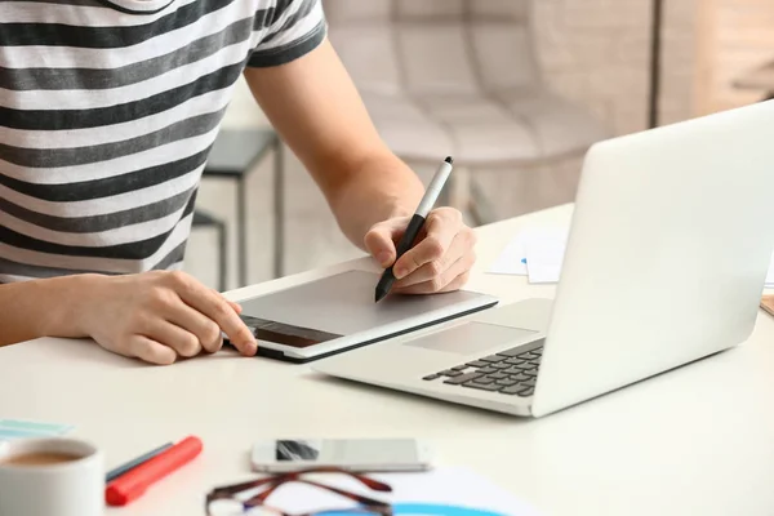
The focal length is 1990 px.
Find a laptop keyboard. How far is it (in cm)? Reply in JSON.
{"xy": [498, 372], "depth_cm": 154.6}
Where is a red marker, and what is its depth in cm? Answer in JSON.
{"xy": [151, 472], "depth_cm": 136.1}
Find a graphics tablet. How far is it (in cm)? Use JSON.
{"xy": [343, 315], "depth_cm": 172.7}
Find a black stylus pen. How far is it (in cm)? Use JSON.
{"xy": [417, 223], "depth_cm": 181.9}
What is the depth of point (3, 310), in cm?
173.1
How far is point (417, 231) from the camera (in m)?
1.822
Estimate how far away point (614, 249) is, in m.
1.455
